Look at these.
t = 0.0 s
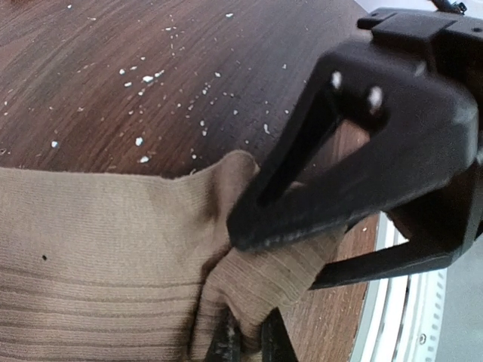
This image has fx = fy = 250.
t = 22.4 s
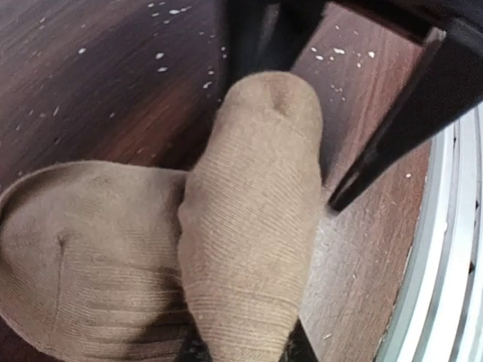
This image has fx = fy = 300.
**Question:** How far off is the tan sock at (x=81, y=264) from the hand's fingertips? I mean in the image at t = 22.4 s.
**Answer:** 5.5 cm

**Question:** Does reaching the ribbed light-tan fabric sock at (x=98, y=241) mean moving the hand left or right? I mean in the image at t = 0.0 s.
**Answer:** Left

